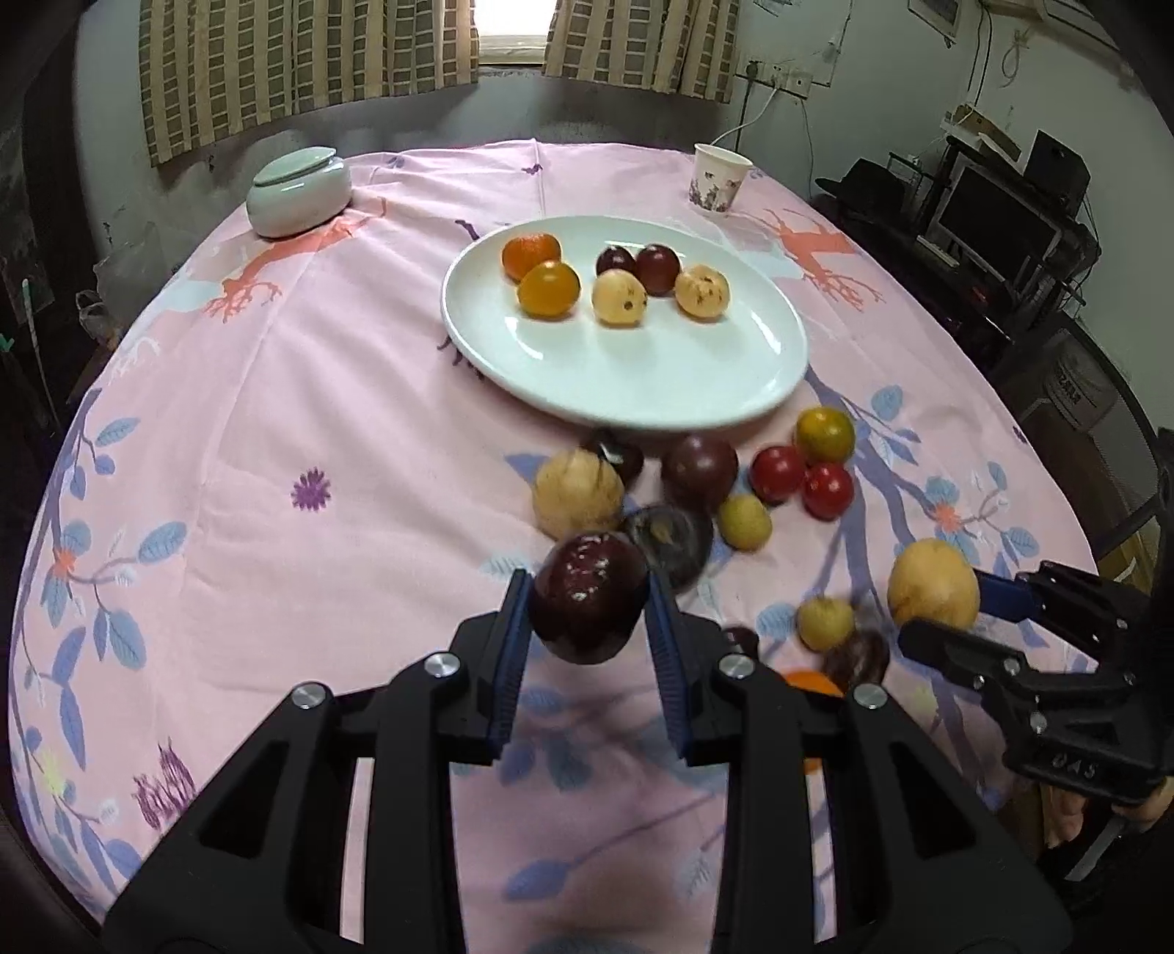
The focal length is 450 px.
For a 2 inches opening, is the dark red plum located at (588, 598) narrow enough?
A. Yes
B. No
A
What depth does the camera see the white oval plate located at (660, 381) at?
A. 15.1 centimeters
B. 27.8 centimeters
B
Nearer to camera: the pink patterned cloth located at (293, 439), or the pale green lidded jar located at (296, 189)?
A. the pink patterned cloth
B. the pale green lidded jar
A
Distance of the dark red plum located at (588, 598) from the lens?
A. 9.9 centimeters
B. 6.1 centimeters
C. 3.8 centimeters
A
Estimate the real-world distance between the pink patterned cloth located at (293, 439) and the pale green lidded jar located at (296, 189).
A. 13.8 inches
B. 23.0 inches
A
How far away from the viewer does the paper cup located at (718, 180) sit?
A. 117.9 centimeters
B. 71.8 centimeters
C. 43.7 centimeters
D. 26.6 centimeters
C
